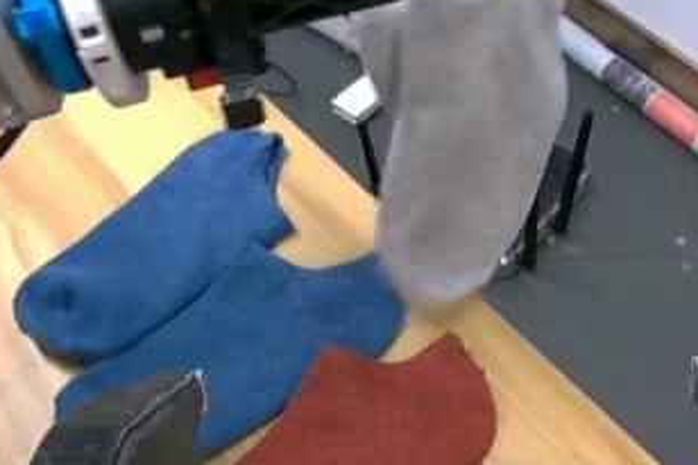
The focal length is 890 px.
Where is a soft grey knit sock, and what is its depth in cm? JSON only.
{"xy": [461, 57], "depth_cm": 33.2}
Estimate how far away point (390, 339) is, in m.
0.45
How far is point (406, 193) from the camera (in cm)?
39.4
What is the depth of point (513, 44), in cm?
33.6
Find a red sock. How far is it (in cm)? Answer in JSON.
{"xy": [377, 438], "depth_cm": 42.0}
